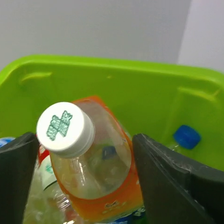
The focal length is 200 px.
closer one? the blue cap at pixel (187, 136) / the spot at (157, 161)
The spot at (157, 161)
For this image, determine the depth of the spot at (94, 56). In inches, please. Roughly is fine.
Around 20 inches
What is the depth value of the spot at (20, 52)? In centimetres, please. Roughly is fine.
Around 43 centimetres
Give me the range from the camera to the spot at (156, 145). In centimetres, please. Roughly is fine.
Around 12 centimetres
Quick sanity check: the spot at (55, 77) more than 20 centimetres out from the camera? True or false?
True
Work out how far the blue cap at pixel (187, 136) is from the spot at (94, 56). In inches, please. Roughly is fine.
Around 13 inches
